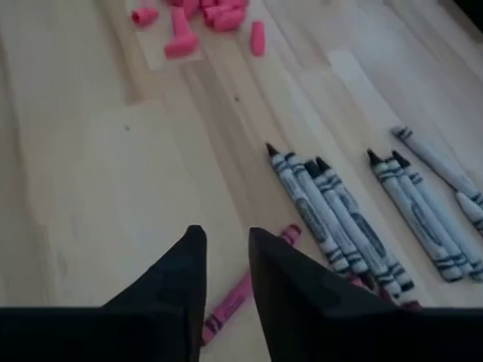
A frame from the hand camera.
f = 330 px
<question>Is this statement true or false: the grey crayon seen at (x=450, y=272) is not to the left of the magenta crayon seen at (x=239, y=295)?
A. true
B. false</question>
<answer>A</answer>
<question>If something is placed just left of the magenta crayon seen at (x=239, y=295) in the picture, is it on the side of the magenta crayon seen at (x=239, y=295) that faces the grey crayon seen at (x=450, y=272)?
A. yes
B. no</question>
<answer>B</answer>
